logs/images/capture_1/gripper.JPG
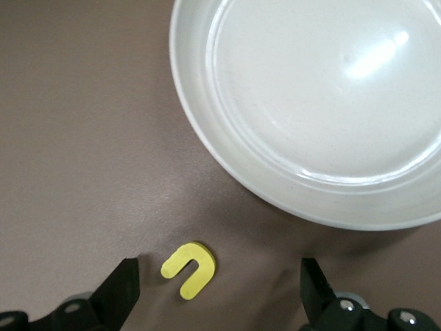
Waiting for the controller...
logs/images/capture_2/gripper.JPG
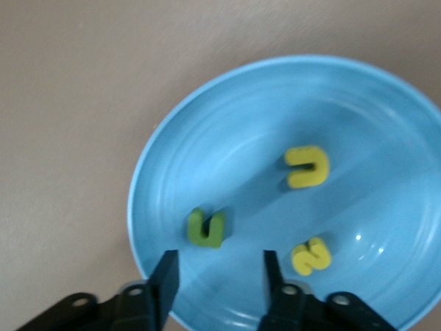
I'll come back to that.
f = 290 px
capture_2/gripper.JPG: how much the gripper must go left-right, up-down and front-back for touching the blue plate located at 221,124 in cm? 0.1 centimeters right, 8.0 centimeters up, 0.8 centimeters forward
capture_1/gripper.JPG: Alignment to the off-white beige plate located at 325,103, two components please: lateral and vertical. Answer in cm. 6.2 centimeters right, 9.4 centimeters up
